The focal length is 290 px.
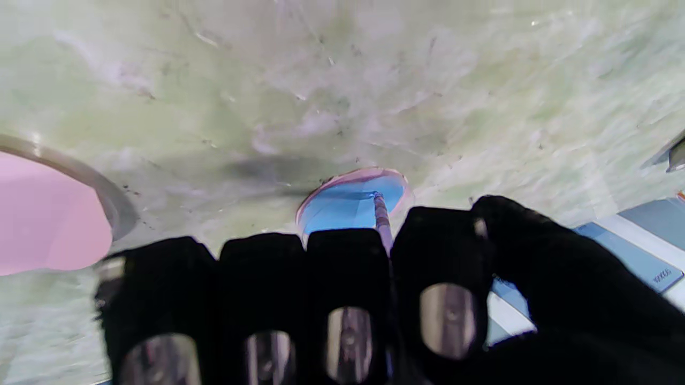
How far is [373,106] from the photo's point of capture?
14.8cm

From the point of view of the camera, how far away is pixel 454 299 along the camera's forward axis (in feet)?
0.237

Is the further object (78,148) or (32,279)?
(32,279)

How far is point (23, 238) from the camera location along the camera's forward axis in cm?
13.2

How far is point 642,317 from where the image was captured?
0.223 feet

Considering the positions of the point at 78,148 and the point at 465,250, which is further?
the point at 78,148

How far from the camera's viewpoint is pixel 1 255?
13.4 cm

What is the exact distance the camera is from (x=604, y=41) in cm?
16.6

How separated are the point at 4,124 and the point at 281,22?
103mm

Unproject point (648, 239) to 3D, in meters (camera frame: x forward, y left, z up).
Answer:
(0.586, -0.629, -0.095)

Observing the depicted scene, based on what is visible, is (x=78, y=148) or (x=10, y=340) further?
(x=10, y=340)

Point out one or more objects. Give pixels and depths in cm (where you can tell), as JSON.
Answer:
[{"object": "small clear culture dish", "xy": [398, 179]}, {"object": "round blue filter paper", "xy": [348, 205], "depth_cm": 21.0}, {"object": "thin glass rod", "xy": [381, 214]}]

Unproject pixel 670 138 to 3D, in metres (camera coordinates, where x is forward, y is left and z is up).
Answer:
(0.336, -0.388, 0.065)

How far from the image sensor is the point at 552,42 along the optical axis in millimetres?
154

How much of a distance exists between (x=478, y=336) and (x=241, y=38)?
0.117 m

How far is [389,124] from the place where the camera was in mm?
162

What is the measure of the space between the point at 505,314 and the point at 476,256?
489 millimetres
